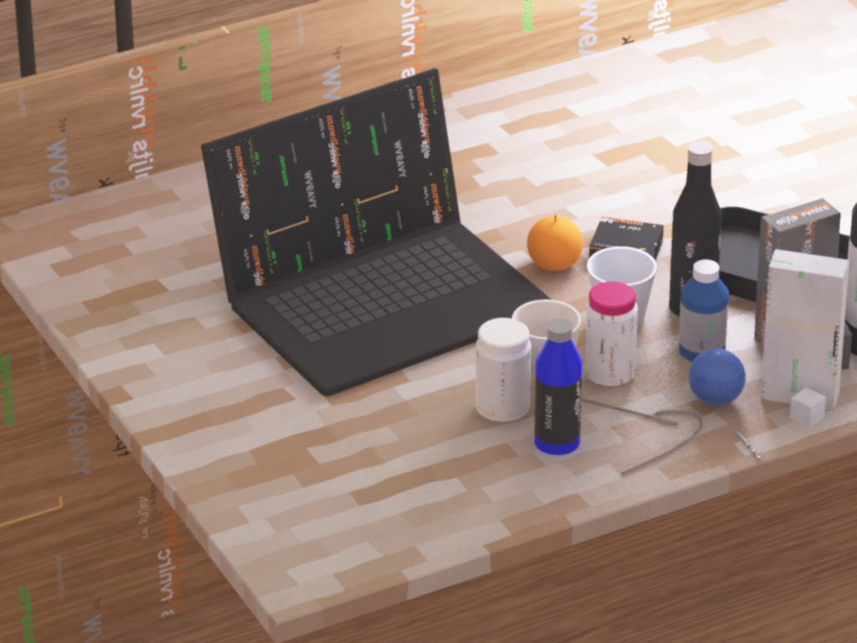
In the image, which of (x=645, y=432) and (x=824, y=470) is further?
(x=824, y=470)

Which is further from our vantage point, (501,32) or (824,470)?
(824,470)

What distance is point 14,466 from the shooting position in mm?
4766

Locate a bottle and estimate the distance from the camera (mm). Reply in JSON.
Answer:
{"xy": [694, 223], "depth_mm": 4265}

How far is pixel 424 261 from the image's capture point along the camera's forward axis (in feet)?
14.54

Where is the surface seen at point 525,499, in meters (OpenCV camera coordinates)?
(0.111, 0.204, 4.046)

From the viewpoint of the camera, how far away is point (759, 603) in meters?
5.05

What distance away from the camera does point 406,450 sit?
4.12 meters

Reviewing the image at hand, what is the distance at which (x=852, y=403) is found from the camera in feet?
13.77

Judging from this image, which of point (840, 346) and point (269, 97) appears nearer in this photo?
point (840, 346)

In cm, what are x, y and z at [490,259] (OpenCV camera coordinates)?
(7.7, -7.8, 443.5)

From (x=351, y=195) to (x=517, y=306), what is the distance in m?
0.26

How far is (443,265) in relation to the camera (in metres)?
4.42

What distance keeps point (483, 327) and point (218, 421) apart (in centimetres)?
33.5

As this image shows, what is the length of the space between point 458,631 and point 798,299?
3.549 ft

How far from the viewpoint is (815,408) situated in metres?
4.15

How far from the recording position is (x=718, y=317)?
4.23 meters

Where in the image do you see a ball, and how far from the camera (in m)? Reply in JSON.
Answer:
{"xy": [716, 377], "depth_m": 4.150}

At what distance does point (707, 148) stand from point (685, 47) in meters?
0.68
